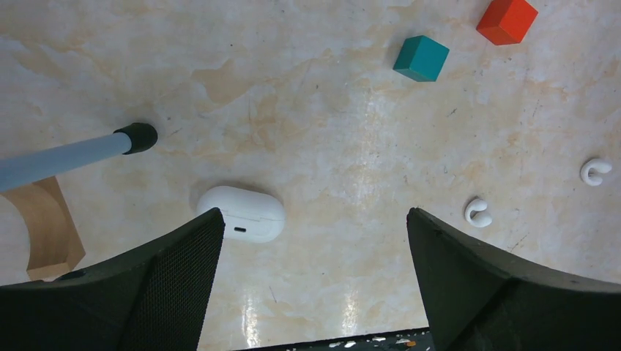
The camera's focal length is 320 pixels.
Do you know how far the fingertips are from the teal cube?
roughly 15.1 centimeters
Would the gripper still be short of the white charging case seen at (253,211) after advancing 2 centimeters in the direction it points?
yes
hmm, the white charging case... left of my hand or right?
left
